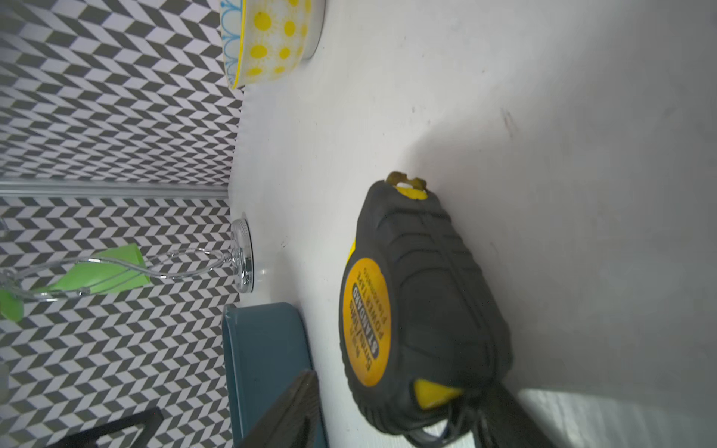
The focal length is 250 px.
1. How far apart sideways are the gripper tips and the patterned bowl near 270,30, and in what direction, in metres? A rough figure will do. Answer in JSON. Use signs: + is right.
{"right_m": -0.06}
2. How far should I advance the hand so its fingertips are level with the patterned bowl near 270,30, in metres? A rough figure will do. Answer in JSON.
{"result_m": 0.12}
